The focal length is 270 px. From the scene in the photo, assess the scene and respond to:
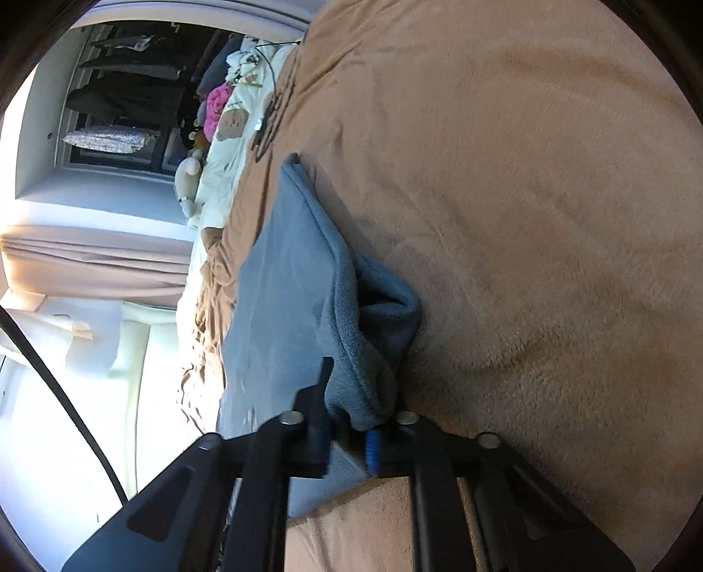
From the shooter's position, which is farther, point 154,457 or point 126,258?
point 126,258

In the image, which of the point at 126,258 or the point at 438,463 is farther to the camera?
the point at 126,258

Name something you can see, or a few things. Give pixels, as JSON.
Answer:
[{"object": "garment", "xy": [299, 281]}]

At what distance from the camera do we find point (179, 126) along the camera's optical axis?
128.3 cm

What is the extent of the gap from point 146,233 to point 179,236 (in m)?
0.22

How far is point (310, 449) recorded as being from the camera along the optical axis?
0.07 m

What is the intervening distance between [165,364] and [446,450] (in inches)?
67.60

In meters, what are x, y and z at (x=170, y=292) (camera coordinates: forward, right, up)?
(1.480, -1.118, -0.001)

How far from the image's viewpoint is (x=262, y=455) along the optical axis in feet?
0.19

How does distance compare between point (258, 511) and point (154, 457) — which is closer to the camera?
point (258, 511)

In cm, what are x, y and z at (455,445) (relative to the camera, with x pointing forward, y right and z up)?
(6.6, 3.0, -4.3)

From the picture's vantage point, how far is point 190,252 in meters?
1.45

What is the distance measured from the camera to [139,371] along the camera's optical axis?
120.2 centimetres

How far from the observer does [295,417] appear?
7.6 cm

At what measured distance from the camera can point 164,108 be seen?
44.37 inches

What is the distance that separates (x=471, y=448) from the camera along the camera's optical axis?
0.06 metres

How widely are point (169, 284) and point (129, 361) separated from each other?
0.54 meters

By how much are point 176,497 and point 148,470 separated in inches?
54.54
